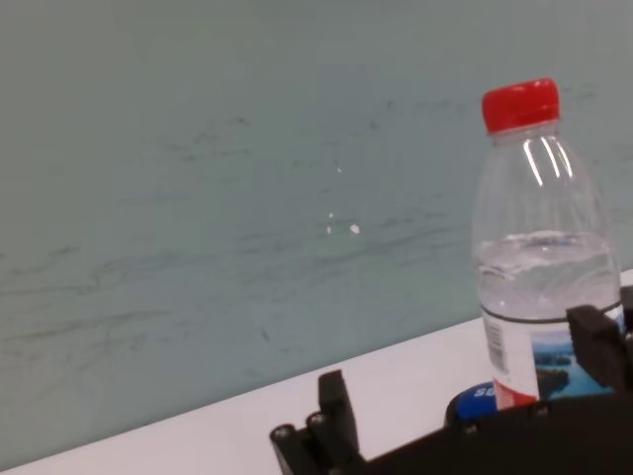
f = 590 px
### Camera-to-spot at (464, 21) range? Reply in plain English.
The camera is separated from the spot at (464, 21) by 22.4 inches.

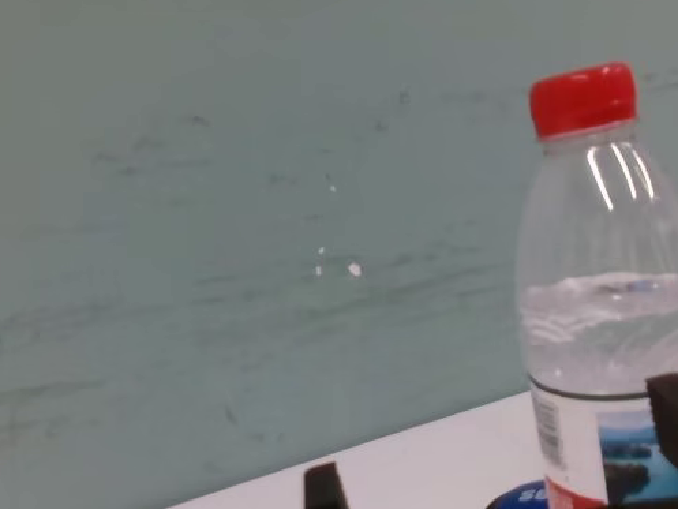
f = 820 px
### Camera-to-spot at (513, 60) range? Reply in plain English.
The camera is separated from the spot at (513, 60) by 23.4 inches.

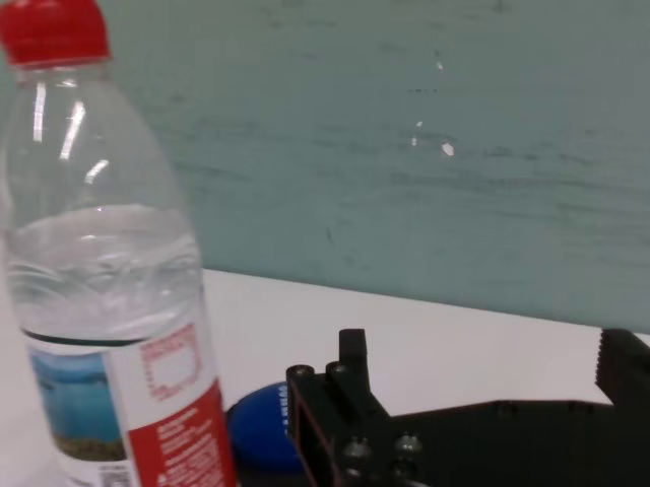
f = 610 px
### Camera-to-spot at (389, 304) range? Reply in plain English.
The camera is separated from the spot at (389, 304) by 19.4 inches.

